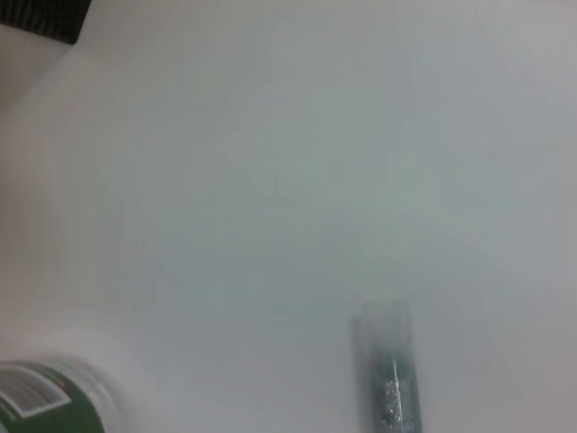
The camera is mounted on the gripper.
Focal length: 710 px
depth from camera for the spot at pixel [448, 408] About 22.8 centimeters from the camera.
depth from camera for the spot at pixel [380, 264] About 23.5 centimeters from the camera.
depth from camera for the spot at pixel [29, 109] About 25.0 centimeters from the camera.
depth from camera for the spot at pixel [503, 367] About 22.9 centimeters from the camera.
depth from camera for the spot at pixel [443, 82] About 24.2 centimeters from the camera.
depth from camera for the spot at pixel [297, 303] About 23.5 centimeters from the camera.
